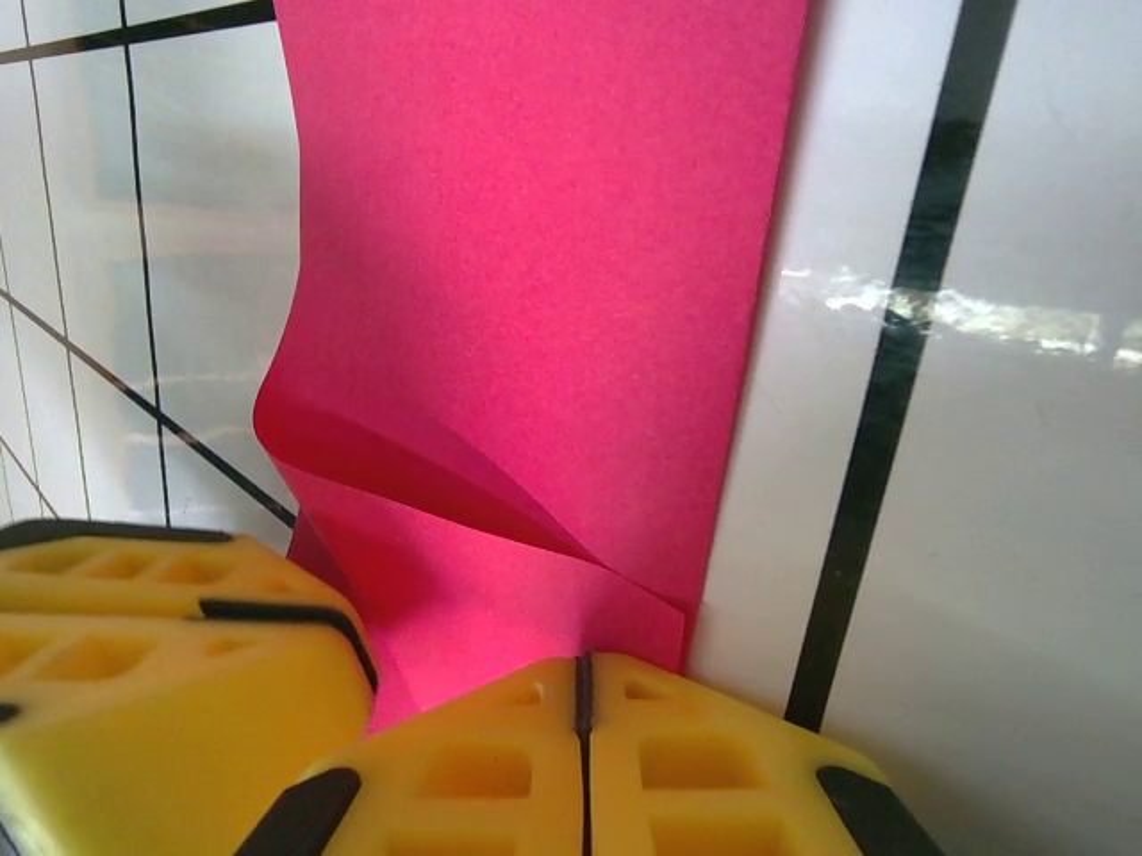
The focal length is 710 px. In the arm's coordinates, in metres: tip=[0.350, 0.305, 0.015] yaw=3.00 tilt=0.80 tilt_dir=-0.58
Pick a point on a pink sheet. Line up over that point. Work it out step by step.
Pink sheet: at (496, 402)
Going straight down, the gripper lands at: (601, 686)
Gap right in the picture ~ -0.016 m
Gap up in the picture ~ 0.038 m
Picture right, in the arm's axes = (cos(yaw), sin(yaw)) = (cos(3.00), sin(3.00)) = (-0.990, 0.141)
Picture up, in the arm's axes = (-sin(yaw), cos(yaw)) = (-0.141, -0.990)
Move = gap right * picture right + gap up * picture up = -0.016 * (-0.990, 0.141) + 0.038 * (-0.141, -0.990) = (0.010, -0.040) m
Target = tip + move = (0.350, 0.305) + (0.010, -0.040) = (0.360, 0.265) m
Distance to move = sqrt(0.010**2 + (-0.040)**2) = 0.041 m
Lined up already (within 0.02 m)? 0.041 >= 0.02, so no
